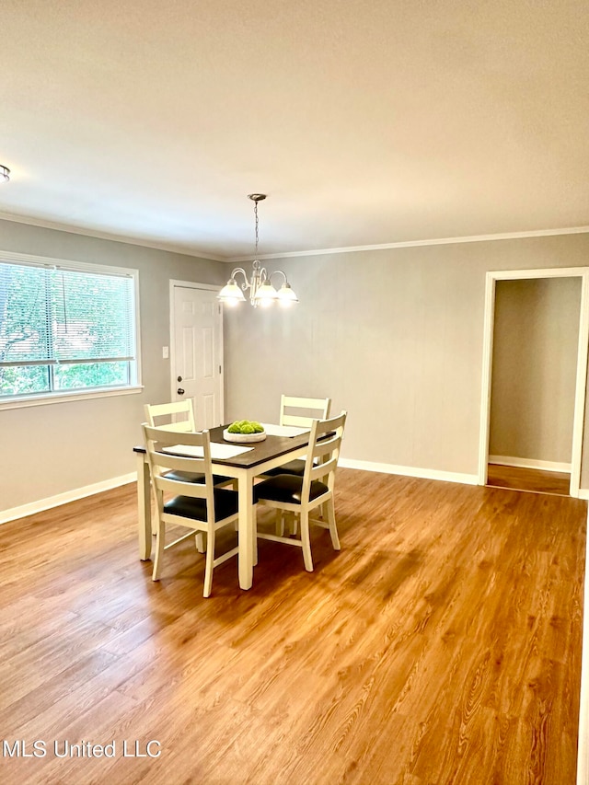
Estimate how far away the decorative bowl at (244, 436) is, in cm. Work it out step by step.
Edge pixels: (222, 436), (266, 436)
True span ≈ 29.4 cm
Apparent span = 266 − 222 = 44 px
Focal length ≈ 500 px
Depth = focal length × true span ÷ apparent span = 500 × 29.4 ÷ 44 = 334.1 cm
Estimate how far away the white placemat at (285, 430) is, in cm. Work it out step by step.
Edge pixels: (263, 428), (309, 431)
True span ≈ 34.6 cm
Apparent span = √((309 − 263)² + (431 − 428)²) = 46 px
Depth = focal length × true span ÷ apparent span = 500 × 34.6 ÷ 46 = 376.1 cm
